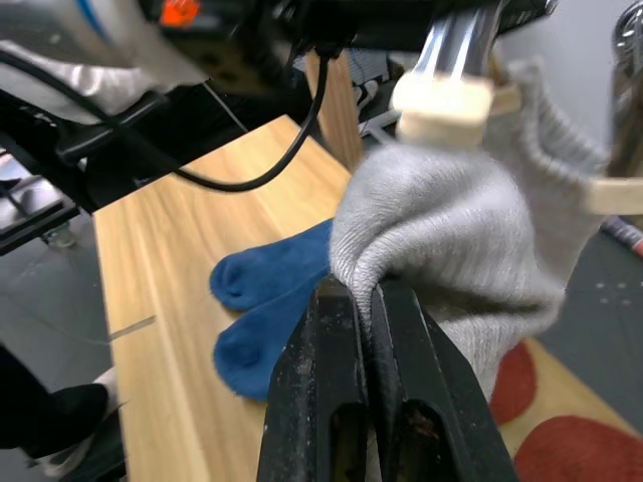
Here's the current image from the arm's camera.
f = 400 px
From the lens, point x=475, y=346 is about 0.09 m away.
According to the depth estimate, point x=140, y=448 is 0.29 m from the camera.
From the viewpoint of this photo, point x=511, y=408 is 0.24 m away.
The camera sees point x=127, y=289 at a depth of 0.40 m.
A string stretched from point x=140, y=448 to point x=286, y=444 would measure 0.29 m.
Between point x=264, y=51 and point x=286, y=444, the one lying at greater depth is point x=264, y=51.
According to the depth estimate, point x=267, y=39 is 0.12 m from the camera.
